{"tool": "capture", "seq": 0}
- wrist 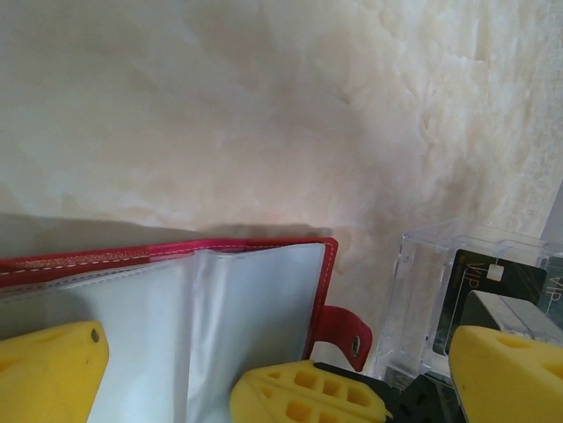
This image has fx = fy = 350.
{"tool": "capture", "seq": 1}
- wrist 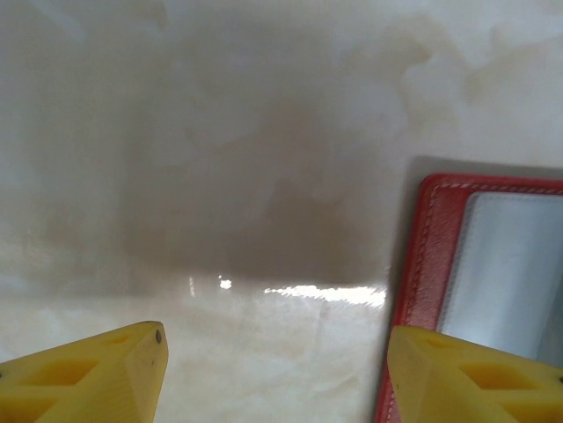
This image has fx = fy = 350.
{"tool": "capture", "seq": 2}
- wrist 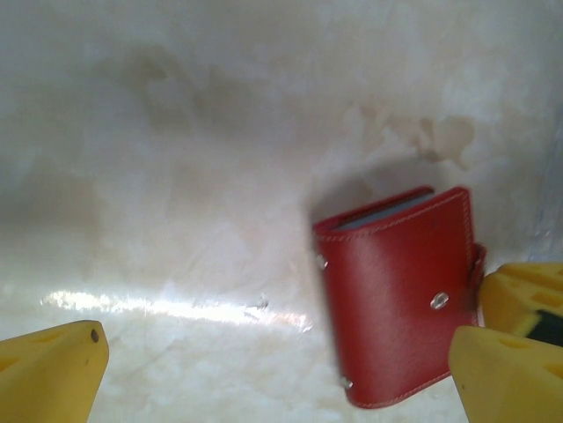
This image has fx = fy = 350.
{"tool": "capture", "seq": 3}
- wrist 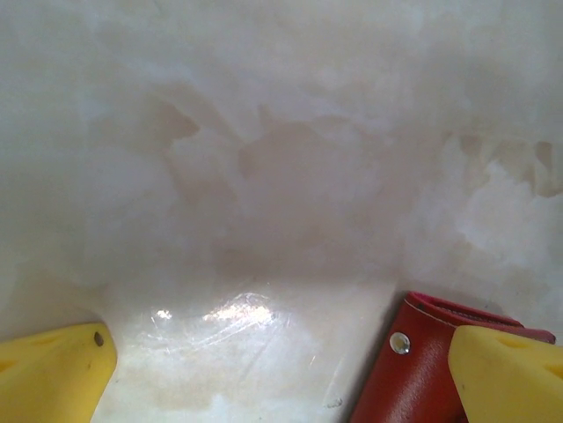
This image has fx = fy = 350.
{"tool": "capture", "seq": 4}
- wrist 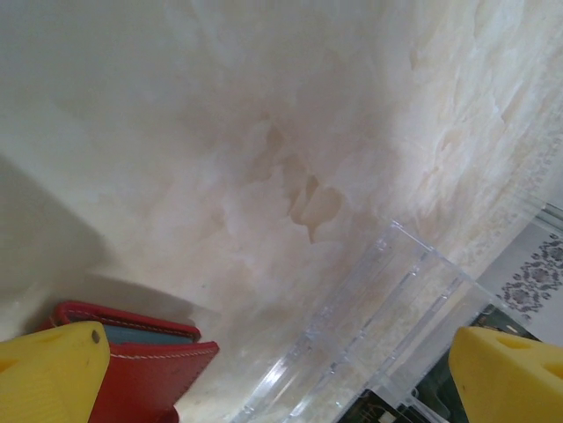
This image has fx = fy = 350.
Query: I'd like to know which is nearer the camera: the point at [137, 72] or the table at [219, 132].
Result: The point at [137, 72]
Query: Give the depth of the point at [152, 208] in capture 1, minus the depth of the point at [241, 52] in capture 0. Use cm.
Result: -2.0 cm
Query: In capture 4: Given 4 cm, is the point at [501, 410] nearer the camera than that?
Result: Nope
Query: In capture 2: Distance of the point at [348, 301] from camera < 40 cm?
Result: Yep
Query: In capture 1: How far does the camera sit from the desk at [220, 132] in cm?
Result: 9.6 cm
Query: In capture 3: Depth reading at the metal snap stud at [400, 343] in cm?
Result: 11.8 cm
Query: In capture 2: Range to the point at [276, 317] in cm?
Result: 16.9 cm
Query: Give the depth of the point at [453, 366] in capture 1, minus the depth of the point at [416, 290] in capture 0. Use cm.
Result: -20.1 cm
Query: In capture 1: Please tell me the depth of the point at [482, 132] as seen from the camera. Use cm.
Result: 9.9 cm
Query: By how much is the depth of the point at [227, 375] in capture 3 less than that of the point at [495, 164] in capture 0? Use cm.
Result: 23.0 cm
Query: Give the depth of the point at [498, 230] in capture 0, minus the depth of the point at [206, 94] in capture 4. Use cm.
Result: 30.5 cm
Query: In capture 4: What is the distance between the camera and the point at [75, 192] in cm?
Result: 9.0 cm
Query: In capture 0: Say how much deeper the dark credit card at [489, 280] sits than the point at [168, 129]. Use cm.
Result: 12.8 cm
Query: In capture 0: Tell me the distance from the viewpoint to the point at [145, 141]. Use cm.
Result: 10.7 cm
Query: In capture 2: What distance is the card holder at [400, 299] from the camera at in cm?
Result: 16.2 cm
